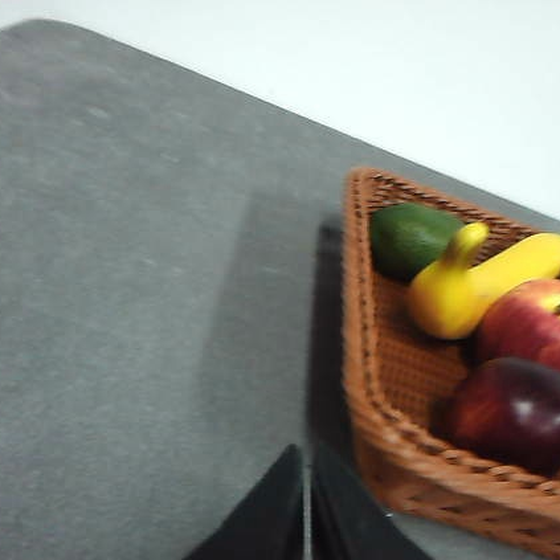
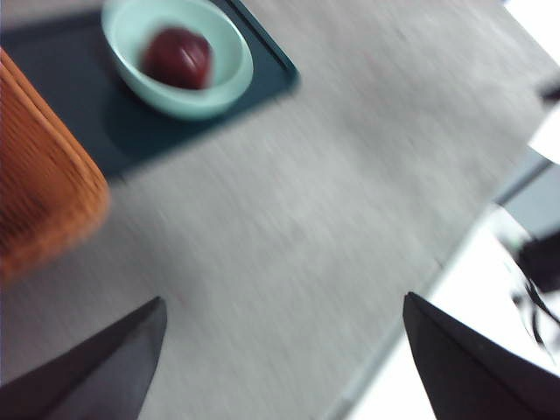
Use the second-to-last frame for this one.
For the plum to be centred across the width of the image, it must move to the left.
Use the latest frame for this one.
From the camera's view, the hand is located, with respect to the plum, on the right.
